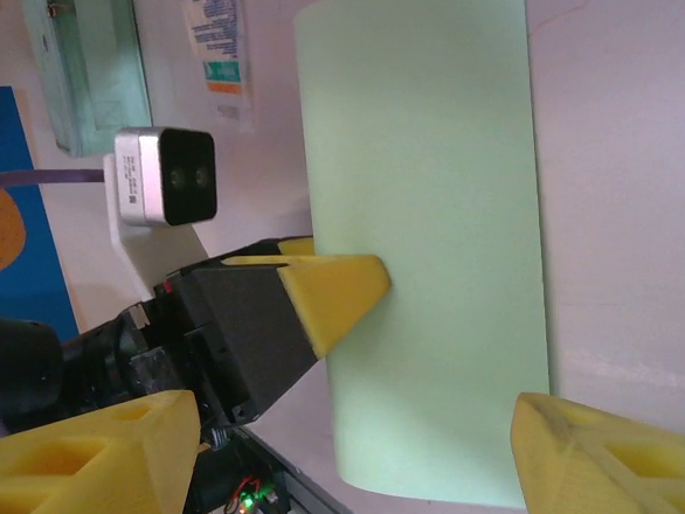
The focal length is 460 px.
Can you tell if the spot at pixel (470, 124) is more than 30 cm away from the camera? Write 1 for yes and 0 for no.
=> 0
I'm trying to figure out if the spot at pixel (304, 283) or the spot at pixel (83, 278) is closer to the camera. Which?
=> spot at pixel (304, 283)
The spot at pixel (374, 303) is how far from the camera in cm? Digits only.
=> 17.2
